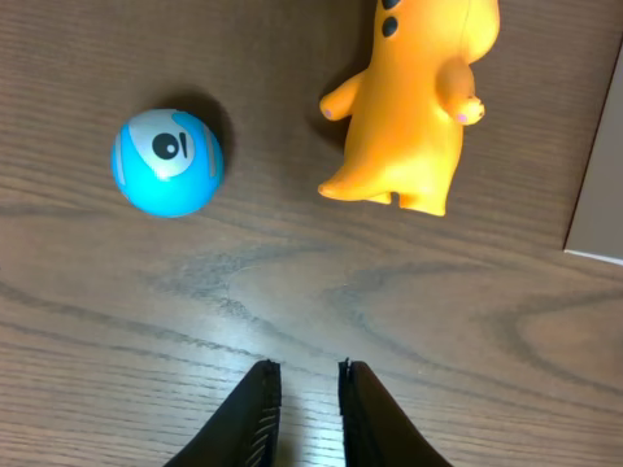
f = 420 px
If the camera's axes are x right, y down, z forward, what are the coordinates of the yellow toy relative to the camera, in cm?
(5.2, -6.5, 20.8)
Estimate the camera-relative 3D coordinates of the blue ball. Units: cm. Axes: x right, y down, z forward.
(-6.8, -3.4, 20.8)
